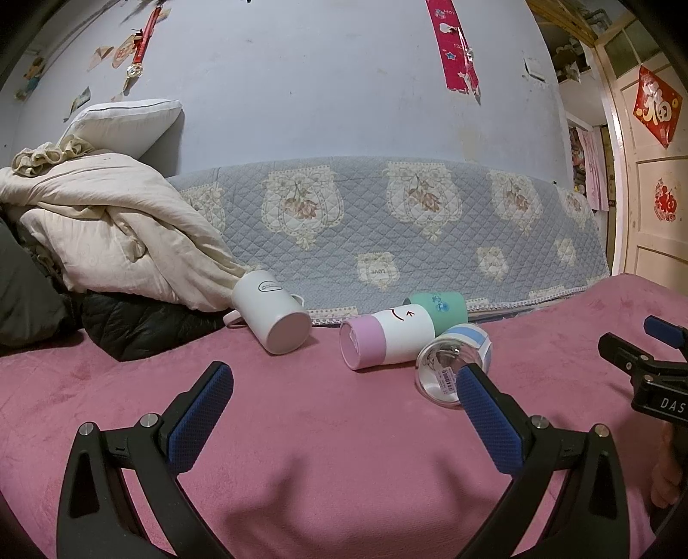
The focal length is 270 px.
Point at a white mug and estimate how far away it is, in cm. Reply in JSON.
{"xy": [273, 313], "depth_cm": 32.5}
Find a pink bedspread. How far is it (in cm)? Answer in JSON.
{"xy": [321, 459], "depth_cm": 17.5}
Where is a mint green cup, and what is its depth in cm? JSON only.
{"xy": [445, 307], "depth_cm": 37.8}
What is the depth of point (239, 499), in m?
0.13
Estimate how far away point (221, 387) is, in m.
0.10
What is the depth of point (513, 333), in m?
0.39
